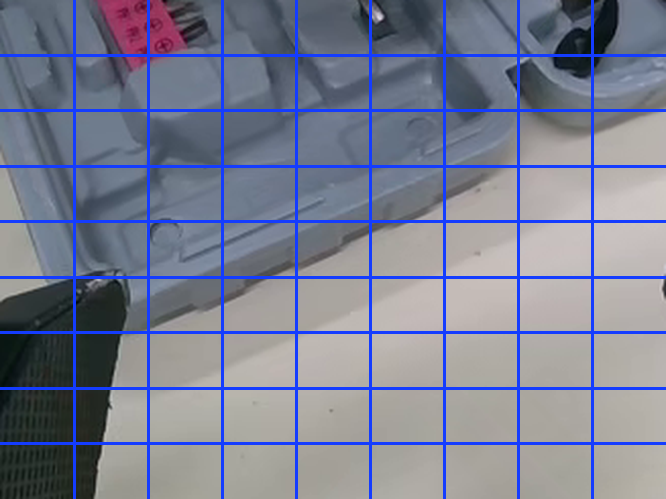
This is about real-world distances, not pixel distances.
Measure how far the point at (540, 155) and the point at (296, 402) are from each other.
0.095 meters
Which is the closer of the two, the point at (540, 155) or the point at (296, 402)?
the point at (296, 402)
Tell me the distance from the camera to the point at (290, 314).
0.201 meters
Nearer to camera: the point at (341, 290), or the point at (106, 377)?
the point at (106, 377)
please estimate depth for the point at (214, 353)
0.197 meters
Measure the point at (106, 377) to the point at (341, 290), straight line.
0.110 meters
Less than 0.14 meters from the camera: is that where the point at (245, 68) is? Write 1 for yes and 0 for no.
0
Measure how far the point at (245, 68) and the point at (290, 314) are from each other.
0.065 meters
